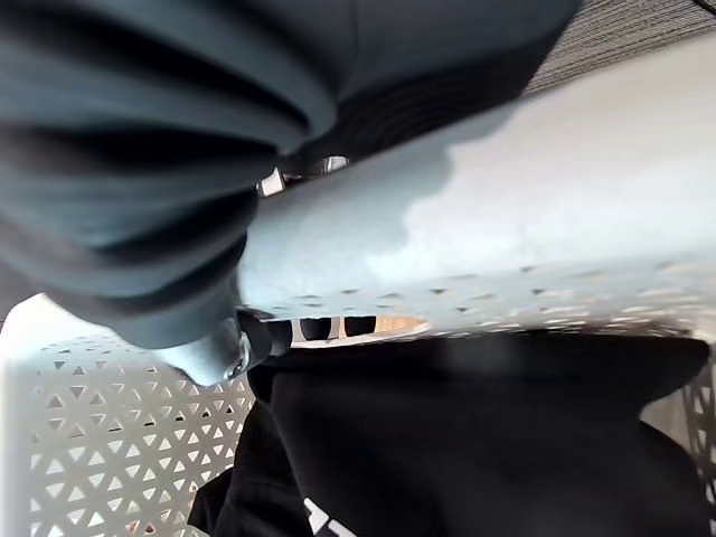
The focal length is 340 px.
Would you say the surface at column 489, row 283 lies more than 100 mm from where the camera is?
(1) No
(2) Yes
1
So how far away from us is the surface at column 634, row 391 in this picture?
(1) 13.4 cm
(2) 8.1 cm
1
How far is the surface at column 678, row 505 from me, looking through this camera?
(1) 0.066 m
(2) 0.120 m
2
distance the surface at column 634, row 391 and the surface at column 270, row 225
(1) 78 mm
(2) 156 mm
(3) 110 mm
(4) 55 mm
2
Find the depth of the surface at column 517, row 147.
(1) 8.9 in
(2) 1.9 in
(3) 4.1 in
2
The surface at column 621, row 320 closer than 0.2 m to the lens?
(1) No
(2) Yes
2
